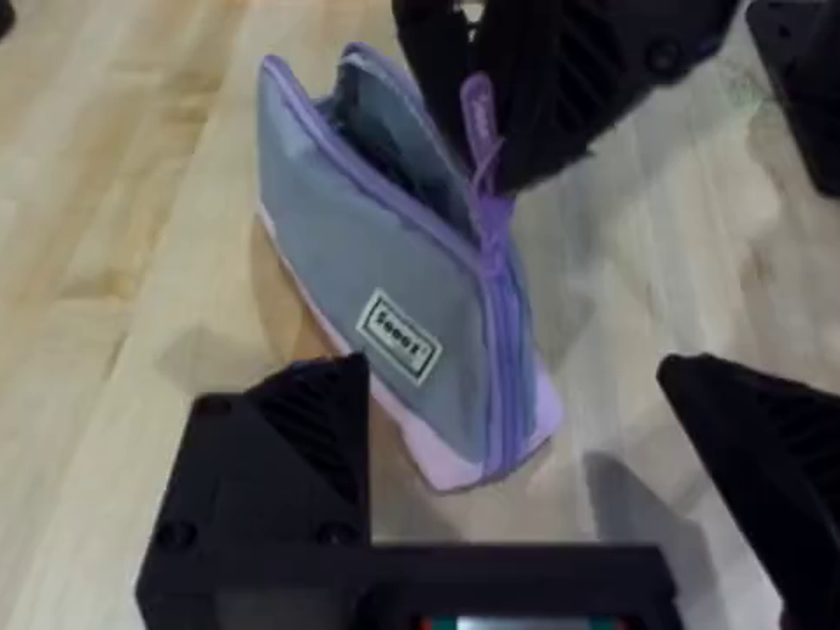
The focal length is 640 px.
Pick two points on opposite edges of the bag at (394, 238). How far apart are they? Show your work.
Actual span ~ 22.2 cm
Edges: (352, 44), (449, 488)
Span in the image = sqrt((449 - 352)**2 + (488 - 44)**2) = 454 px
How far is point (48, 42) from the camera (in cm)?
49.3
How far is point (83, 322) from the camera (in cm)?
33.8
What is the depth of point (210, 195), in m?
0.390
